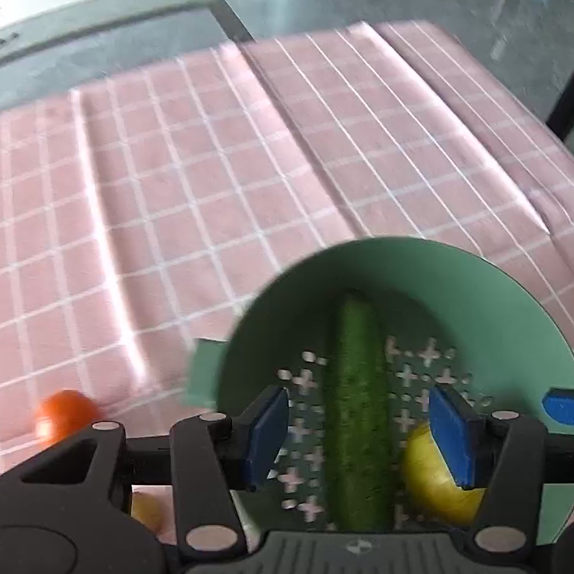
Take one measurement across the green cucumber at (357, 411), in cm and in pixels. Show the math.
Real span ≈ 3.5 cm
Endpoints: (324, 413), (388, 410)
Apparent span = √((388 - 324)² + (413 - 410)²) = 64 px
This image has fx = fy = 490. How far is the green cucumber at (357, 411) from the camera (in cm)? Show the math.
Distance = focal length · real span / apparent span = 490 · 3.5 / 64 = 26.8 cm
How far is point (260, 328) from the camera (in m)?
0.250
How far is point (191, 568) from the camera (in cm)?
5.4
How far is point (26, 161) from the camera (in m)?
0.357
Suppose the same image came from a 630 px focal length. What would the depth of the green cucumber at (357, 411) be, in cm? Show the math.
Distance = focal length · real span / apparent span = 630 · 3.5 / 64 = 34.5 cm
